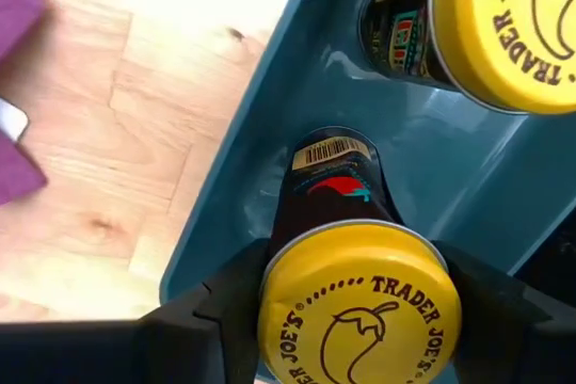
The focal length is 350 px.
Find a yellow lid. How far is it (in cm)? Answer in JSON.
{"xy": [358, 320], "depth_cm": 7.4}
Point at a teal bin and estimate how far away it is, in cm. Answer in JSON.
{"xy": [492, 172], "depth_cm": 19.1}
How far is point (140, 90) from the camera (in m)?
0.170
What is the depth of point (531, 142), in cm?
17.9
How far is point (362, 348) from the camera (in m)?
0.077
